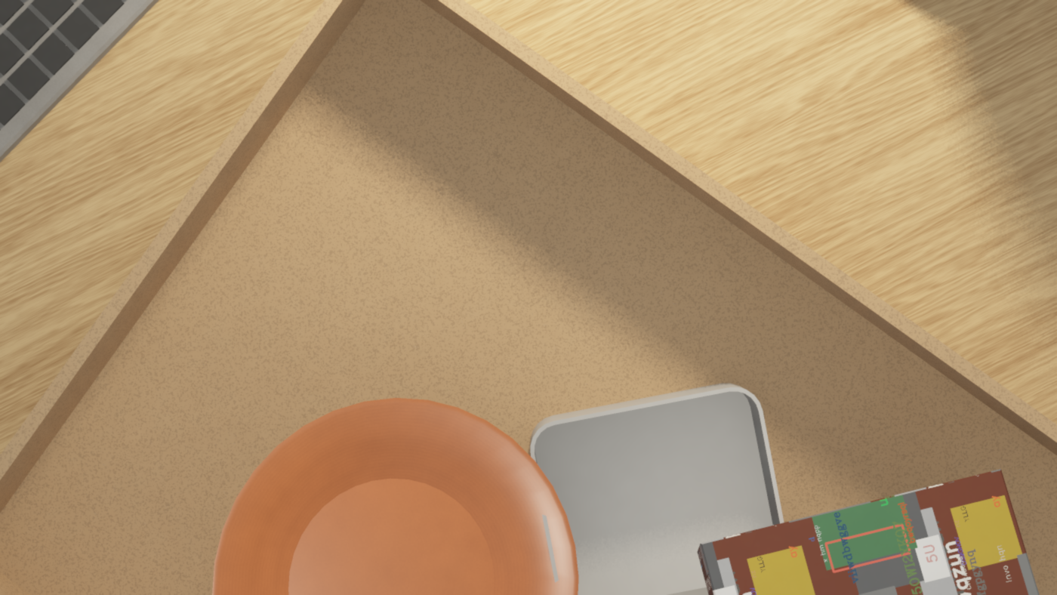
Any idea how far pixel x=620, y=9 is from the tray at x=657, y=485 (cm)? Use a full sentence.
Measured in 3D, the distance from pixel x=620, y=9 to the tray at x=657, y=485 is 25.9 cm.
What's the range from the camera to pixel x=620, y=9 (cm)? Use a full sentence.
Pixel x=620, y=9 sits 117.7 cm from the camera.
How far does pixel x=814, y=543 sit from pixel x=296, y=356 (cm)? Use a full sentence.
The straight-line distance between pixel x=296, y=356 and pixel x=814, y=543 is 29.7 cm.
